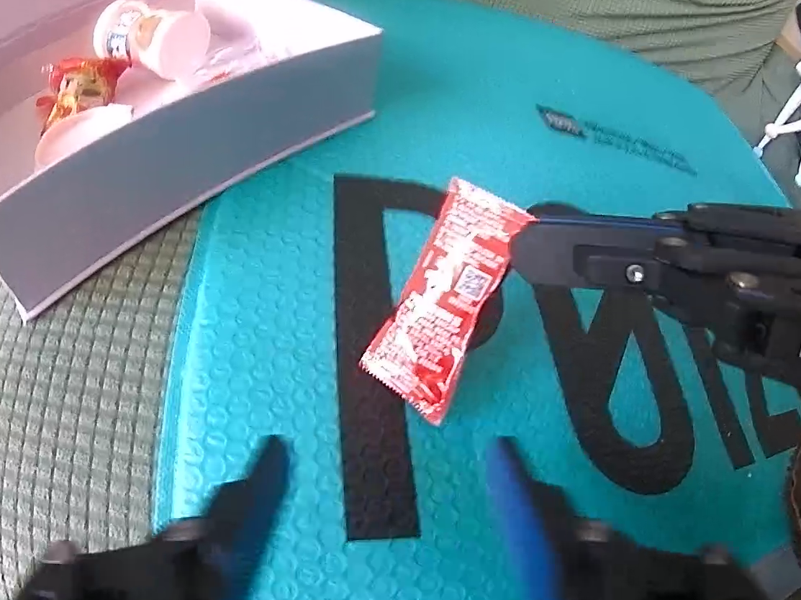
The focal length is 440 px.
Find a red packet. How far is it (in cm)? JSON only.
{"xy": [442, 294], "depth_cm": 14.0}
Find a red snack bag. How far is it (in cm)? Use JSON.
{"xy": [78, 93], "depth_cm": 18.7}
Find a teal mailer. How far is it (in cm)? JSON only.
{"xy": [276, 380], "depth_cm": 15.4}
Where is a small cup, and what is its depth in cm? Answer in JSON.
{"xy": [154, 32], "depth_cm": 20.3}
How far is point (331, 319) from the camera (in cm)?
17.3
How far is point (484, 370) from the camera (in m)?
0.18
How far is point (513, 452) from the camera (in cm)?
10.4
